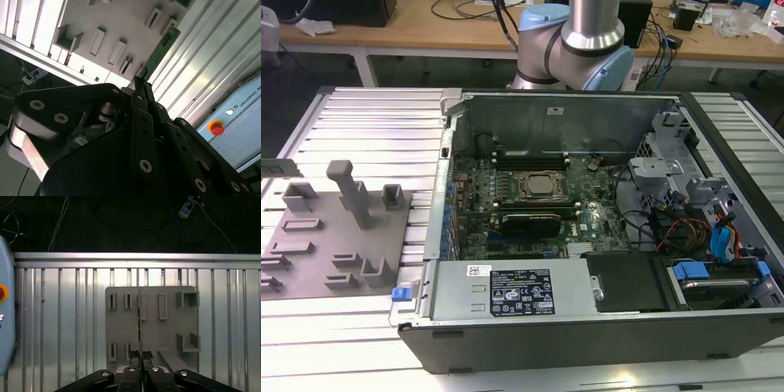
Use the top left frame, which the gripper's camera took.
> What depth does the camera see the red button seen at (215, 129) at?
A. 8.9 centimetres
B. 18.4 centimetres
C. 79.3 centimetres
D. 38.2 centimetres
D
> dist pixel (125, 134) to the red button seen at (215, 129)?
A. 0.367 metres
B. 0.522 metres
A
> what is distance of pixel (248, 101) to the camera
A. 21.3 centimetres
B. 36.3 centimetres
B
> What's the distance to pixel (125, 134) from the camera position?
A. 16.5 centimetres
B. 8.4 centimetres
B
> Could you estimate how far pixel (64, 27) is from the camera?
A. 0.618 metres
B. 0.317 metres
B
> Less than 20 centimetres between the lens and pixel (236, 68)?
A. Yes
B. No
B
